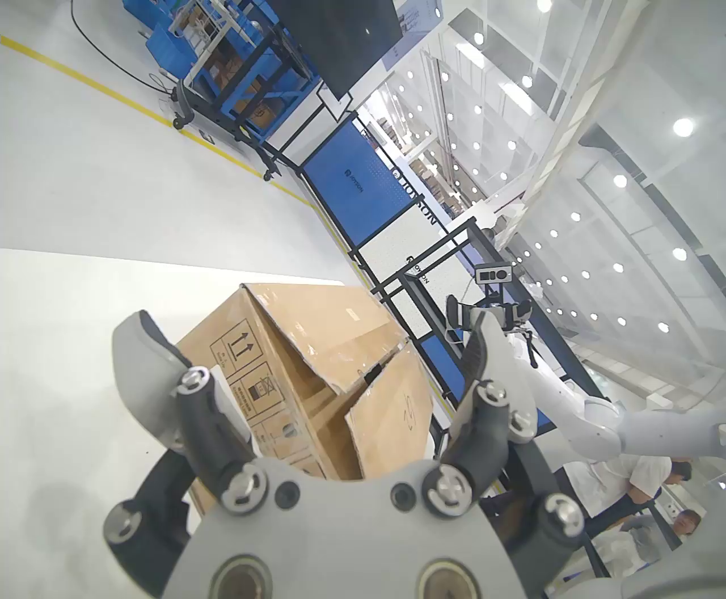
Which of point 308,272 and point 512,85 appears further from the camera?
point 512,85

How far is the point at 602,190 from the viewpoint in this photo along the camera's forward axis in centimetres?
446.4

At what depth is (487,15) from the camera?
3.552 m

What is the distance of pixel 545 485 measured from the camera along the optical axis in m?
0.068

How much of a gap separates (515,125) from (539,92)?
0.554 m

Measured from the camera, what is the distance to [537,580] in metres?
0.049

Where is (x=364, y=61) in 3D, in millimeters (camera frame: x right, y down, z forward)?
(157, -2186, 2345)

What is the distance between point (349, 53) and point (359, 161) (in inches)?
48.94

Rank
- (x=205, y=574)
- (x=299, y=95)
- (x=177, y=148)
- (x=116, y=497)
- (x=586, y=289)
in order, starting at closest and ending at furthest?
(x=205, y=574), (x=116, y=497), (x=177, y=148), (x=299, y=95), (x=586, y=289)

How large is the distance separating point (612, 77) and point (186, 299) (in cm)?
603.9

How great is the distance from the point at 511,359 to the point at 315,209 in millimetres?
3554

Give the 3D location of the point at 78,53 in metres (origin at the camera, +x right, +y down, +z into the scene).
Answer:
(-1.577, -1.472, 1.364)

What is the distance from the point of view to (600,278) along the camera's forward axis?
16.268 ft

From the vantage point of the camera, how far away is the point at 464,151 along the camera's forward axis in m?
5.424

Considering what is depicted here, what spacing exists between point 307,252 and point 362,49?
1814 mm

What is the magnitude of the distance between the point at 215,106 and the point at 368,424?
2.953 m

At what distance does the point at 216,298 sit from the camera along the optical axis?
0.415m

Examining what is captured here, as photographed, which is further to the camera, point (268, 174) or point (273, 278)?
point (268, 174)

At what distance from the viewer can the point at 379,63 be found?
3.006 metres

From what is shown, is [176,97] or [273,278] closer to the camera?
[273,278]

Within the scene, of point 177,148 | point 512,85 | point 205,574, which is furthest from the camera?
point 512,85

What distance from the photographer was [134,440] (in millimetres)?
235

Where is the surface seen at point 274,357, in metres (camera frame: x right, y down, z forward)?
(-0.054, 0.040, 0.202)
